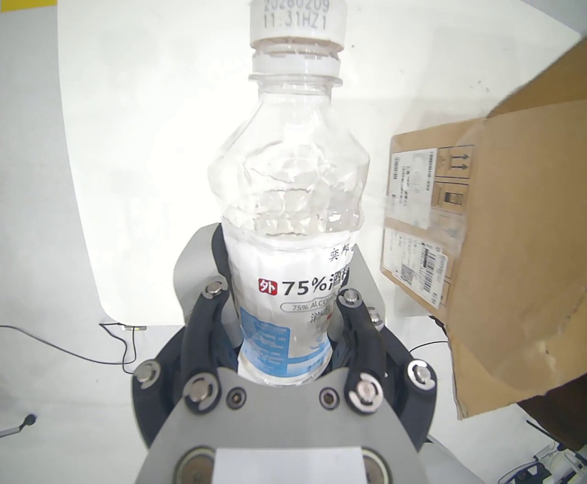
**Is it the case that the spot at (307, 58) is closer to the camera than the spot at (434, 329)? (yes/no)**
Yes

**What's the depth to the spot at (238, 70) (millimetres)? No need to be exact.**
286 millimetres

**what depth is the spot at (210, 282) at
I need it in millimetres. No need to be exact.**
96 millimetres

**Length of the straight line joining the spot at (210, 282) and the spot at (322, 414) (millimetres)? No need to be exact.**
65 millimetres

**The spot at (322, 414) closer than 30 millimetres to the lens? (yes/no)**
No

**What's the depth to the spot at (476, 192) (millimetres)? No need to be exact.**
205 millimetres

